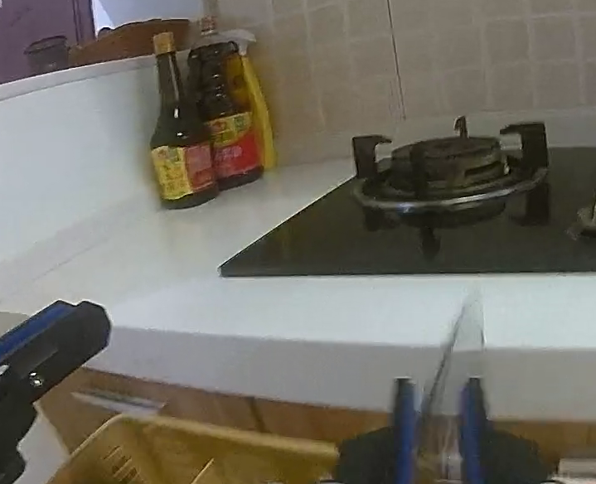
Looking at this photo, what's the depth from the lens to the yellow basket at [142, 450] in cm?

21.2 centimeters

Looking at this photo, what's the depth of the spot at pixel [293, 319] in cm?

33.3 centimeters

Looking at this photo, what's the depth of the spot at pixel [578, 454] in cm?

25.3 centimeters

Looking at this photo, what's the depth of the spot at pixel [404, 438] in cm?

9.4 centimeters

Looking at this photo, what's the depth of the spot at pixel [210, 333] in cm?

34.3 centimeters

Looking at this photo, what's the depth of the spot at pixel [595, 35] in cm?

62.8 centimeters

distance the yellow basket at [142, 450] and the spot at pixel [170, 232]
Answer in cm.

46.3 centimeters

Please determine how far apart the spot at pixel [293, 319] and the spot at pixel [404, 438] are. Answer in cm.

24.0 centimeters

